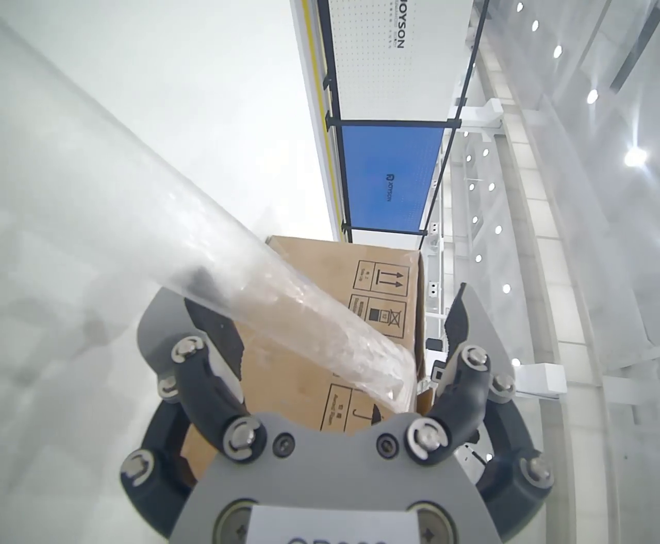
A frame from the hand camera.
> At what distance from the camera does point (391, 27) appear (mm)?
Close to 1574 mm.
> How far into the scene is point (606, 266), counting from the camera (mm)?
Maybe 6619 mm.
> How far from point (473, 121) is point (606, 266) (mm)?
Roughly 7694 mm.
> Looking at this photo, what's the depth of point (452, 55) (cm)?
Roughly 164 cm.
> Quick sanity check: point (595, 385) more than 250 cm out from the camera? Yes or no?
Yes
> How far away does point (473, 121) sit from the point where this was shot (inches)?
409 in.
